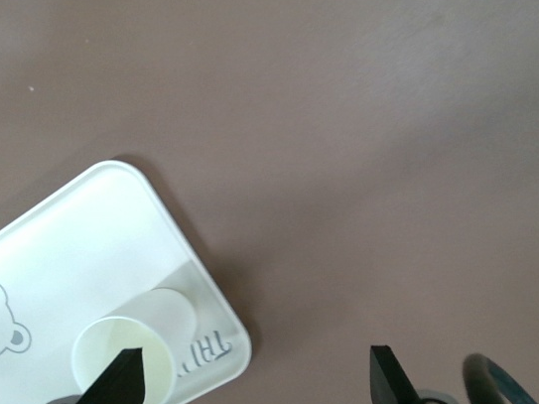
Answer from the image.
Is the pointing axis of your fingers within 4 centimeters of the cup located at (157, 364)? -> nope
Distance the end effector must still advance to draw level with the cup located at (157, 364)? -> I'd say 89 millimeters.
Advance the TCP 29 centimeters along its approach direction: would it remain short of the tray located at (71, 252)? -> nope
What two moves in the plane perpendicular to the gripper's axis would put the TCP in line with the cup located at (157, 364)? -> Move 73 millimeters left and 53 millimeters down.
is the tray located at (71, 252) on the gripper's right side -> nope
